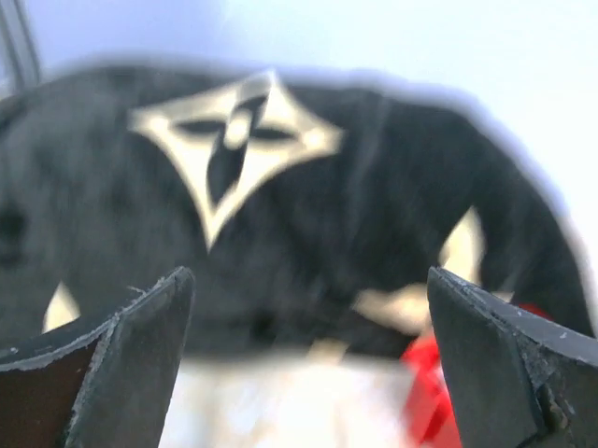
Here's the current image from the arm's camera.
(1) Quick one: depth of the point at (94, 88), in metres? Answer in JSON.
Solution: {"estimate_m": 0.345}
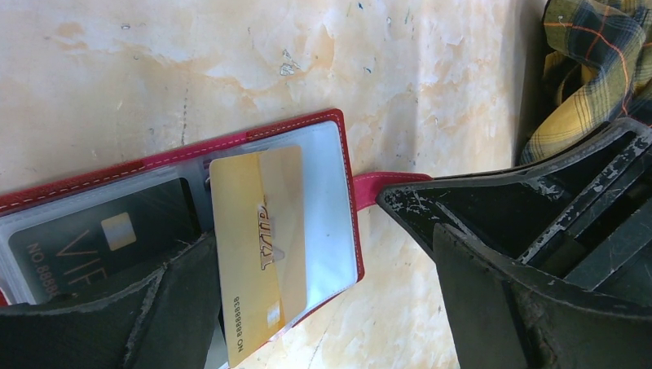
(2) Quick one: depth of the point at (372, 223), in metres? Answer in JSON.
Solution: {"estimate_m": 0.226}
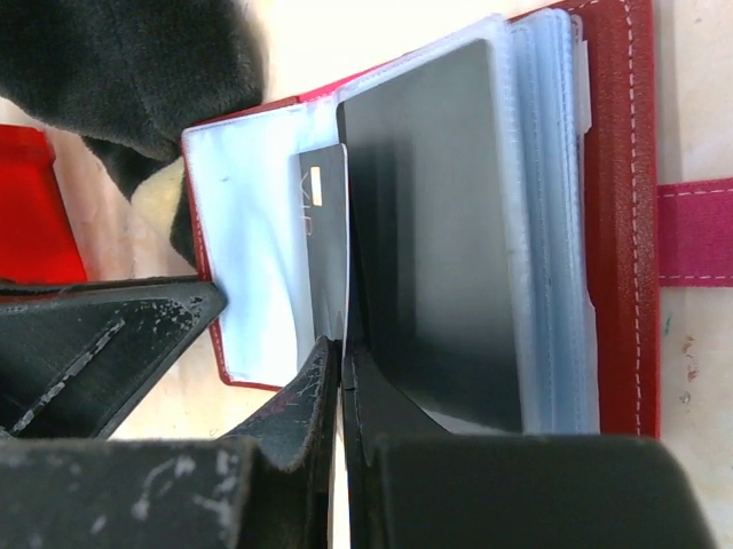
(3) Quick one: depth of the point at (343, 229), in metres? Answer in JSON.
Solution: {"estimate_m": 0.141}
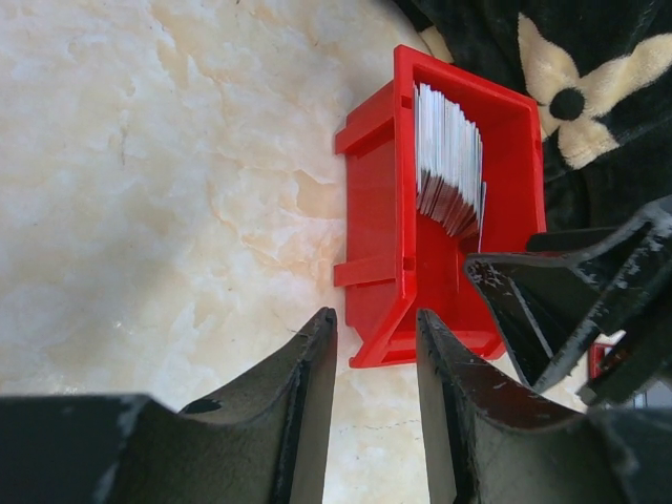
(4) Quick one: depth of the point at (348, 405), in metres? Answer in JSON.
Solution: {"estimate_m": 0.290}
